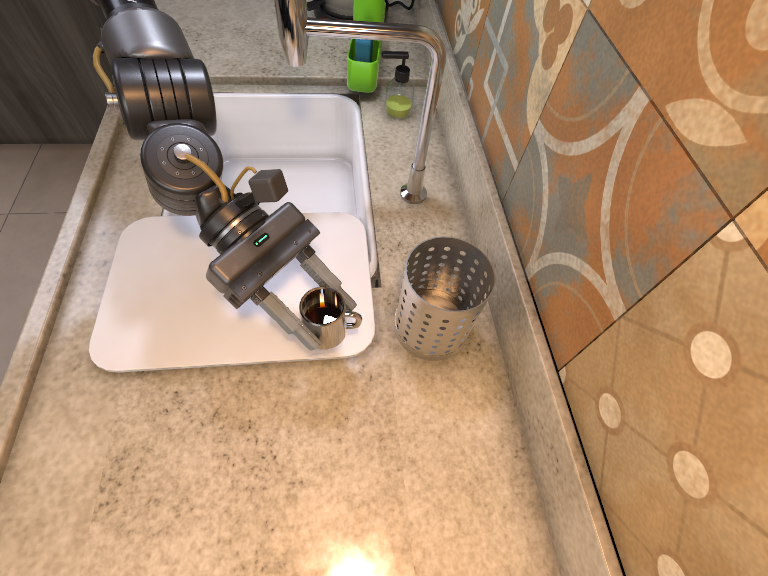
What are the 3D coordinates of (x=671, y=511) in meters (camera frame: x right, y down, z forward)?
(0.203, 0.158, 0.303)

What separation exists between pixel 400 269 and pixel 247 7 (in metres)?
0.749

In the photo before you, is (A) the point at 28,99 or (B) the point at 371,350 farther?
(A) the point at 28,99

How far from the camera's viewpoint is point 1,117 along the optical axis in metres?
1.863

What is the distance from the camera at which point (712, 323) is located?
0.865ft

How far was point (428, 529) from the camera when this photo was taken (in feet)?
1.478

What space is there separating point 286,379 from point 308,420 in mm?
58

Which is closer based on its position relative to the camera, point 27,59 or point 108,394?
point 108,394

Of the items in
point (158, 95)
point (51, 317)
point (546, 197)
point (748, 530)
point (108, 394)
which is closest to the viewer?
point (748, 530)

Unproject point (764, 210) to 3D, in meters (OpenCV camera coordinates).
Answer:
(0.203, -0.041, 0.229)

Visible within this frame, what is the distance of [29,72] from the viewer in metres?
1.715

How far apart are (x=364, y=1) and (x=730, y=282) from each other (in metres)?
0.751

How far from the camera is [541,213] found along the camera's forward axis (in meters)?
0.471

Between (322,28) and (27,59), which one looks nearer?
(322,28)

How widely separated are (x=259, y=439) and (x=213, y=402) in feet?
0.237

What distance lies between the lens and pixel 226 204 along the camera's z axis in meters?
0.409

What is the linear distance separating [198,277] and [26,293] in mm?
1465

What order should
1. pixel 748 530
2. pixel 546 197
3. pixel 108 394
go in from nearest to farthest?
pixel 748 530 → pixel 546 197 → pixel 108 394

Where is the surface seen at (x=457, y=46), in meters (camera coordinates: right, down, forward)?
(0.126, -0.415, 0.736)

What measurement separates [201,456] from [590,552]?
39.7 centimetres

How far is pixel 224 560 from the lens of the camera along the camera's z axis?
42.2 cm

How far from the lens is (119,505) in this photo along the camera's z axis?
1.445ft

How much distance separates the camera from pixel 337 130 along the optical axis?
35.13 inches
